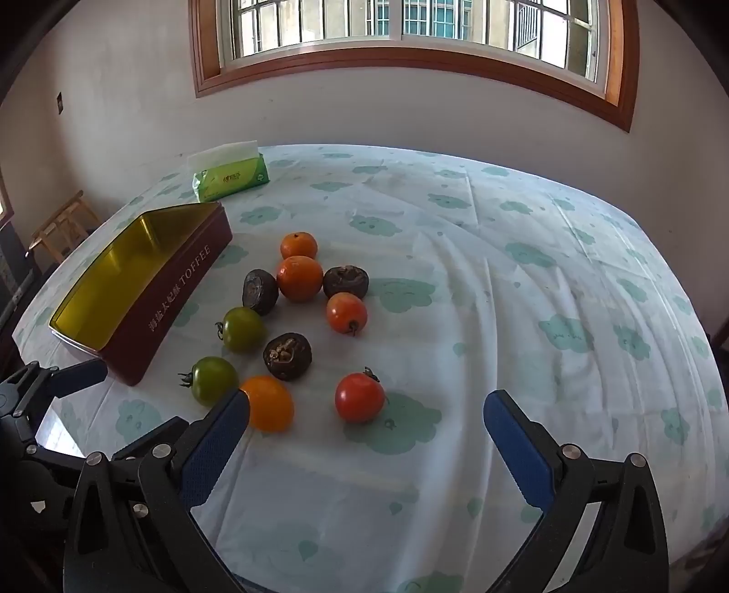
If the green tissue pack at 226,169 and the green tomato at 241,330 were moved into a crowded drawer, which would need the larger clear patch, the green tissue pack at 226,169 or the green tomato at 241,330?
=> the green tissue pack
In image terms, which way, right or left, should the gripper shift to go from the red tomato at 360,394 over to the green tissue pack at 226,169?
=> left
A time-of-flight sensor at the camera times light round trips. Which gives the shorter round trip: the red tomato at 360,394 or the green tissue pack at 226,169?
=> the red tomato
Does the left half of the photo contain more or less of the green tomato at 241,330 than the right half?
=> more
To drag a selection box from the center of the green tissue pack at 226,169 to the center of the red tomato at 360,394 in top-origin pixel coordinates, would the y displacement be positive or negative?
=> positive
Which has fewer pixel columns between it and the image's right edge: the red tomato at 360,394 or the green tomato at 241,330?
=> the red tomato
